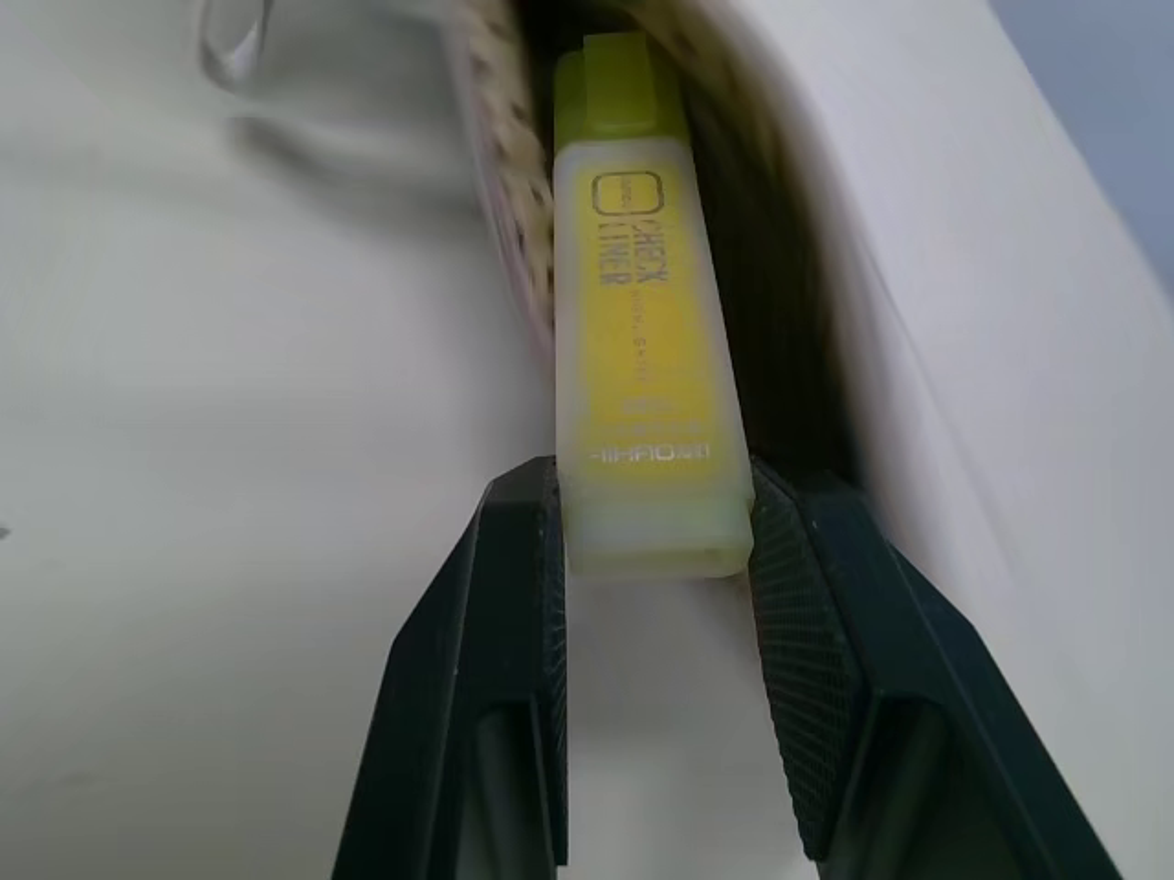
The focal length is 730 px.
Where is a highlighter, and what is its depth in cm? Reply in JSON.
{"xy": [653, 462], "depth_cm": 9.1}
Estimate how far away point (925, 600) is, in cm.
6.6
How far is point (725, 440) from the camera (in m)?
0.092
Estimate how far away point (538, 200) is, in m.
0.123
